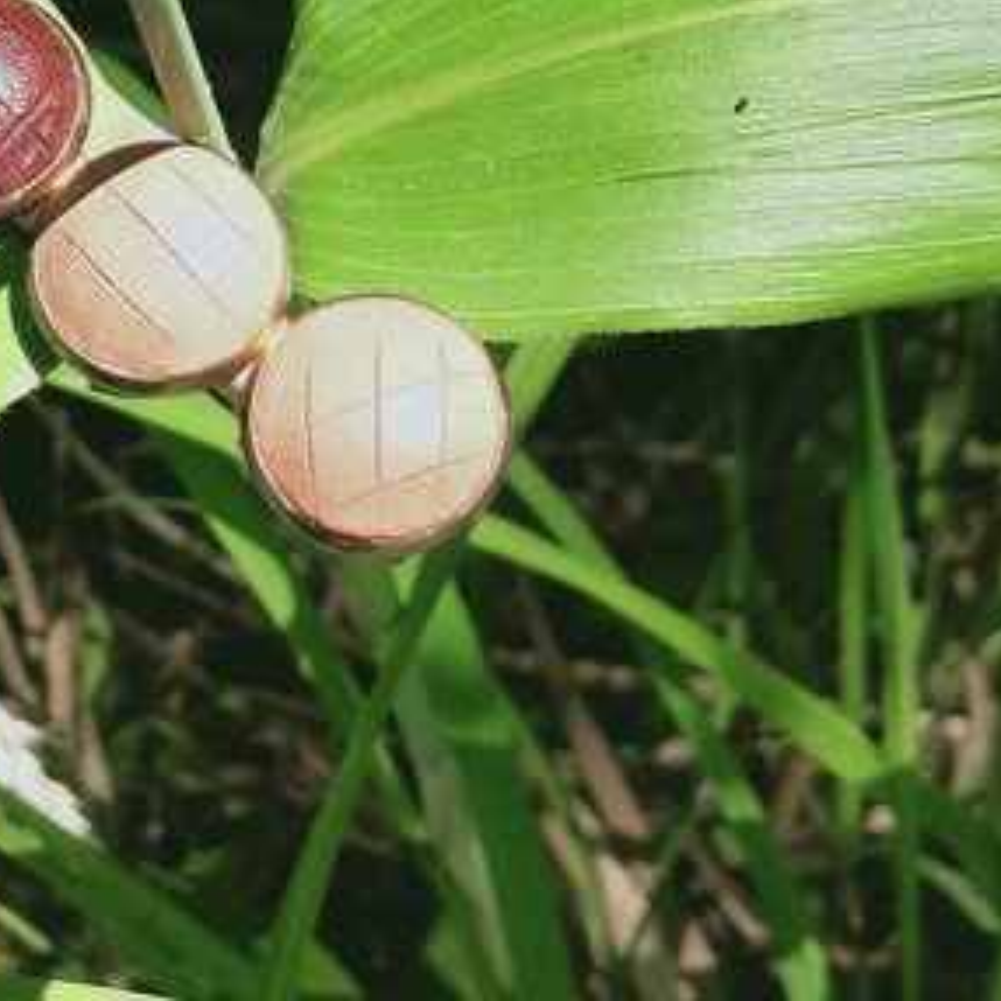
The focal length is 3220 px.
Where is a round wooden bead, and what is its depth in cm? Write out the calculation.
Pixel: (376, 425)
Edge pixels: (253, 379), (502, 470)
Size in the image = √((502 − 253)² + (470 − 379)²) = 265 px
True size ≈ 1.9 cm
Distance = focal length × true size ÷ size in the image = 3220 × 1.9 ÷ 265 = 23.1 cm
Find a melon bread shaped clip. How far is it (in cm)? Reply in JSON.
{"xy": [89, 215], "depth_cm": 23.7}
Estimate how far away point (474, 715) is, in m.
0.282
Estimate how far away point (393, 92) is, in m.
0.255
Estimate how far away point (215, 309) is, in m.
0.235
